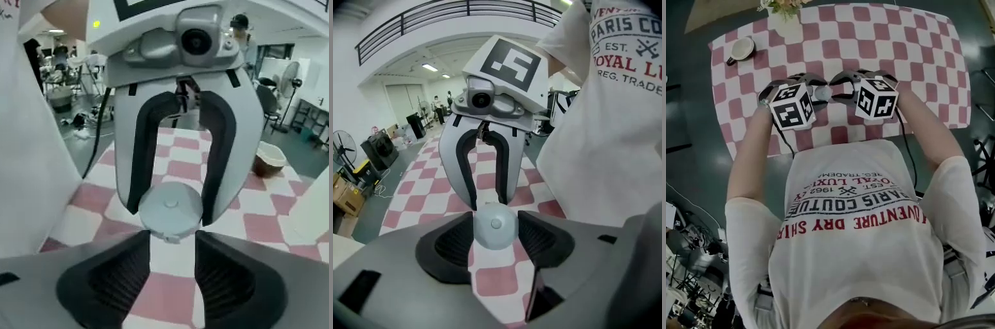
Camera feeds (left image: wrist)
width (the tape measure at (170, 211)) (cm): 4.9
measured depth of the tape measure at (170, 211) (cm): 12.1
